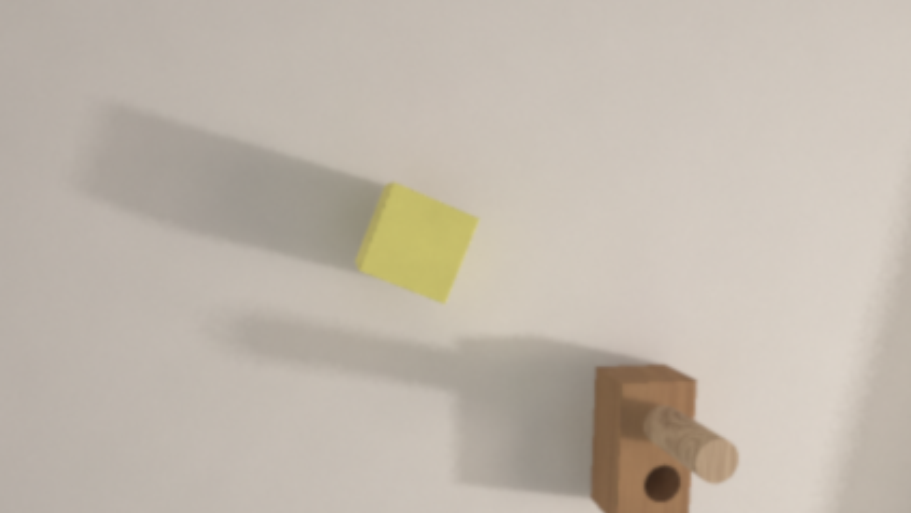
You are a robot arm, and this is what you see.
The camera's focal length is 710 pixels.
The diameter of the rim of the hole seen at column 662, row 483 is 2.3 cm.
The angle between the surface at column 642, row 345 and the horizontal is 0 deg.
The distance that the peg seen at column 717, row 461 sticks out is 6.0 cm.
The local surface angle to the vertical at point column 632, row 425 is 87 deg.
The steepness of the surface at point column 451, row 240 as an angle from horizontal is 0 deg.
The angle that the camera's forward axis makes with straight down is 10 deg.
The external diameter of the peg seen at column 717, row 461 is 2.3 cm.
